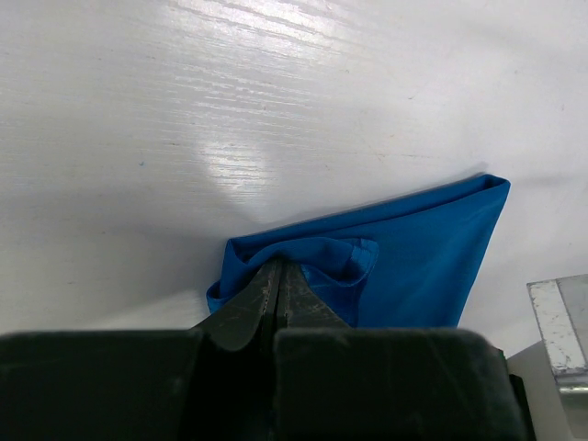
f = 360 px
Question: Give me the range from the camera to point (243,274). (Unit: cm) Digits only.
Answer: 14.0

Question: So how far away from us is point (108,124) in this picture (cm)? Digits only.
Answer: 9.9

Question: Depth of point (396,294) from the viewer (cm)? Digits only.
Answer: 20.7

